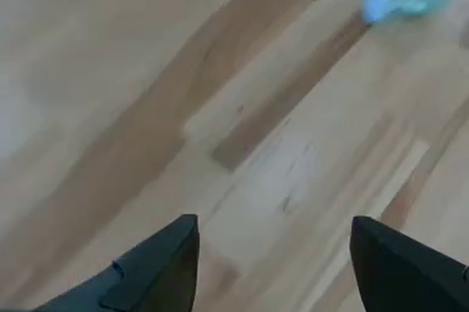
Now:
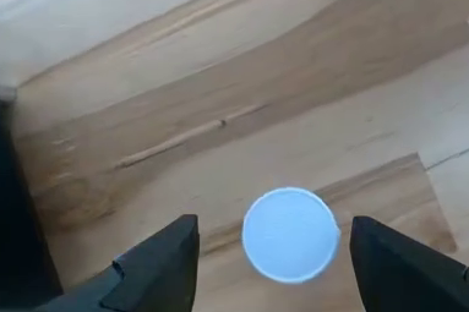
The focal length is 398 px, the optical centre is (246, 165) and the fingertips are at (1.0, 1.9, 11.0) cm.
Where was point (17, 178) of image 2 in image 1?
out of view
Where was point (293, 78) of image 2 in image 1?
[76, 213]
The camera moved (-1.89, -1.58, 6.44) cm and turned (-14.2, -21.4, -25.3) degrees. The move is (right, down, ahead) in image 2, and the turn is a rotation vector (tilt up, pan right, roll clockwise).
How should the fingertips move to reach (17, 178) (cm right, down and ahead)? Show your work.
Same point in image 1: out of view, so can't triangulate
Depth by eye ≈ 16.0 cm
Right of the camera = (x - centre x) * depth / focal length = (17 - 246) * 16.0 / 398 = -9.2 cm
Down from the camera = (y - centre y) * depth / focal length = (178 - 165) * 16.0 / 398 = 0.5 cm
From the fingertips = (right, down, depth) - fingertips = (-9.2, 0.5, 16.0) - (1.0, 1.9, 11.0) = (-10.2, -1.4, 5.0) cm
Between the fingers? no
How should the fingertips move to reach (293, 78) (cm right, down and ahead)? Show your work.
Same point in image 1: (76, 213)
Lens distortion: small
Without the rotation = (76, 213) rotated by (14.2, 21.4, 25.3) degrees = (246, 75)
Parallax in x = 246 - 293 = -47 px
Pixels from centre = 246 - 246 = 0 px
Depth = (focal length * move right - pixels from centre * move ahead) / parallax = (398 * (-1.89) - 0 * 6.44) / (-47) = (-752.22 - 0) / (-47) = -752.22 / (-47) = 16.0 cm
Right of the camera = (x - centre x) * depth / focal length = (293 - 246) * 16.0 / 398 = 1.9 cm
Down from the camera = (y - centre y) * depth / focal length = (78 - 165) * 16.0 / 398 = -3.5 cm
From the fingertips = (right, down, depth) - fingertips = (1.9, -3.5, 16.0) - (1.0, 1.9, 11.0) = (0.9, -5.4, 5.0) cm
Between the fingers? no
